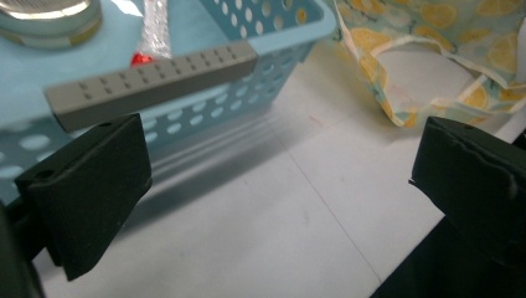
* **closest between the blue basket and the grey handle:** The grey handle.
* **the grey handle measured width:** 0.6in.
* **straight-line distance the grey handle at (x=151, y=80) to the blue basket at (x=298, y=37):** 3.0in.
* **the grey handle estimated length:** 3.1in.
